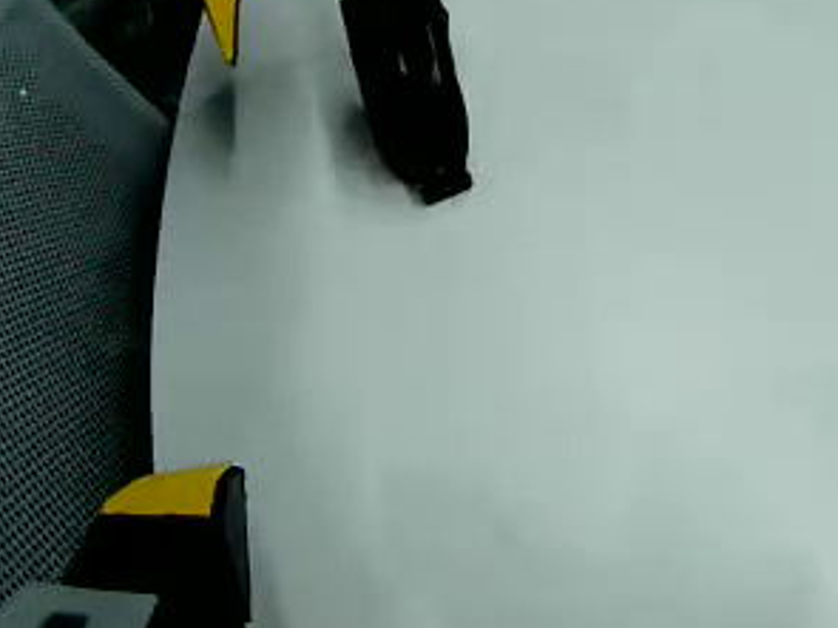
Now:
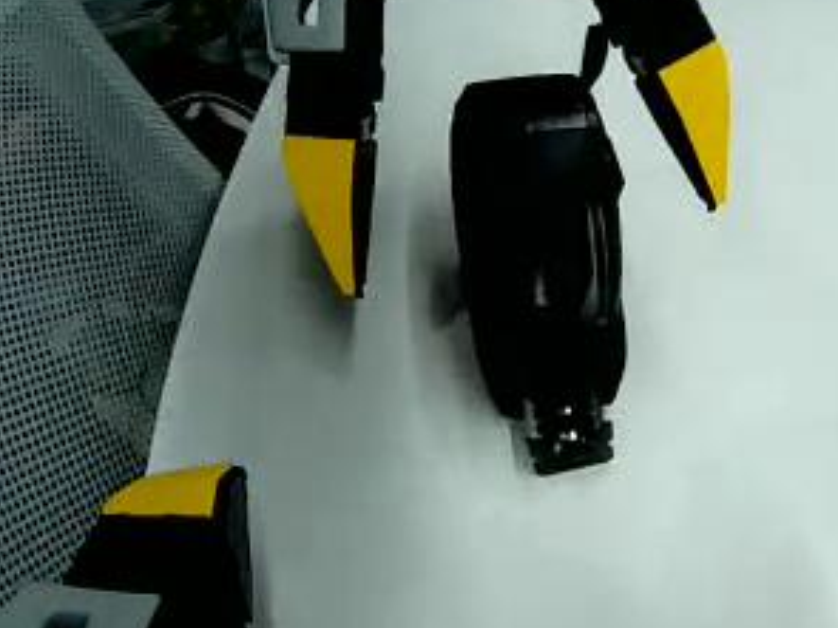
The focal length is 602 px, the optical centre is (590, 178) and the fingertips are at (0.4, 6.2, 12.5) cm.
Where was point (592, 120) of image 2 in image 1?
out of view
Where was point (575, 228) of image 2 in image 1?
[421, 36]
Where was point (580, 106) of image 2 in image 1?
out of view
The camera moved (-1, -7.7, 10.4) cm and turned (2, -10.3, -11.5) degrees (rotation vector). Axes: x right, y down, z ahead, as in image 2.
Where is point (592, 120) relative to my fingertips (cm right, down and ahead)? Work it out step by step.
In image 1: out of view, so can't triangulate
Estimated depth ~ 16.1 cm
Right of the camera = (x - centre x) * depth / focal length = (592 - 590) * 16.1 / 602 = 0.1 cm
Down from the camera = (y - centre y) * depth / focal length = (120 - 178) * 16.1 / 602 = -1.6 cm
Offset = (right, down, depth) - fingertips = (0.1, -1.6, 16.1) - (0.4, 6.2, 12.5) = (-0.3, -7.8, 3.6) cm
Between the fingers? no
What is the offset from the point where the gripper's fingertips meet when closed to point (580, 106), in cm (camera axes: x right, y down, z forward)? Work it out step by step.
In image 1: out of view, so can't triangulate
Estimated depth ~ 16.6 cm
Right of the camera = (x - centre x) * depth / focal length = (580 - 590) * 16.6 / 602 = -0.3 cm
Down from the camera = (y - centre y) * depth / focal length = (106 - 178) * 16.6 / 602 = -2.0 cm
Offset = (right, down, depth) - fingertips = (-0.3, -2.0, 16.6) - (0.4, 6.2, 12.5) = (-0.7, -8.2, 4.1) cm
Between the fingers? no
